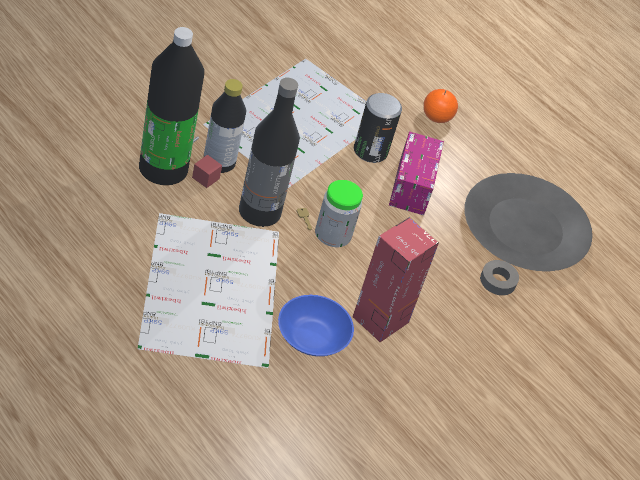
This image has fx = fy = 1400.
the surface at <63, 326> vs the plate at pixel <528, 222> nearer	surface at <63, 326>
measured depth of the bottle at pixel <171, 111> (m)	2.3
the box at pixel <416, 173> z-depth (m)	2.5
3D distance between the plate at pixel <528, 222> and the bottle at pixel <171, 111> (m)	0.7
